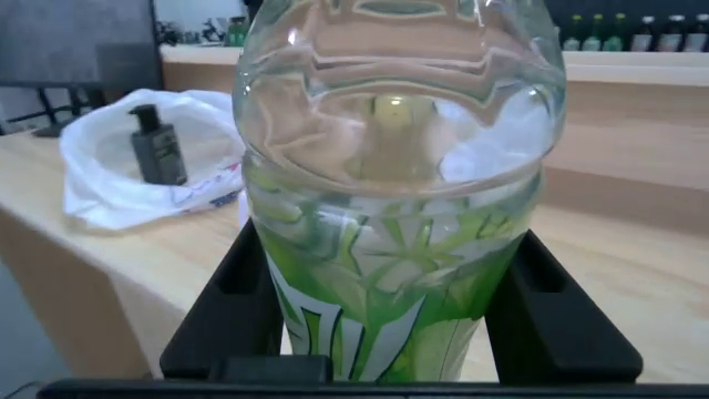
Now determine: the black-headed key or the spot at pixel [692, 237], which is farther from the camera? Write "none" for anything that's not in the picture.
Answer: none
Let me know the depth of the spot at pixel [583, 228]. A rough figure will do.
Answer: Somewhere near 0.44 metres.
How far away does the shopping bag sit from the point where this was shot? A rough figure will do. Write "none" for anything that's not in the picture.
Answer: Looks like 0.53 metres.
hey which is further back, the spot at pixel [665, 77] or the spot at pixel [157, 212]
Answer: The spot at pixel [157, 212].
